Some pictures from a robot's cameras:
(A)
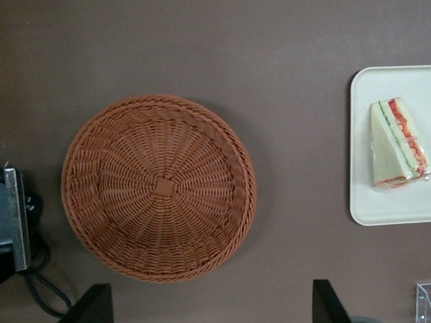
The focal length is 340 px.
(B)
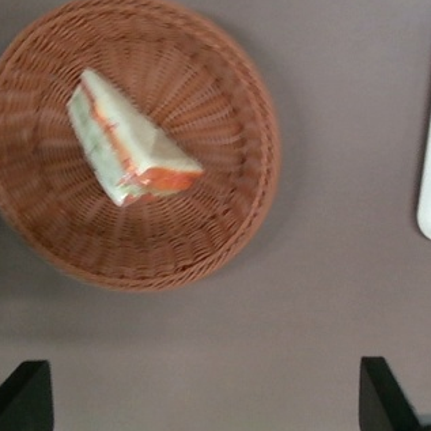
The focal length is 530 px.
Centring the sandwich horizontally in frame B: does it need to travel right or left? Right.
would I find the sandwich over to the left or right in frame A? Right.
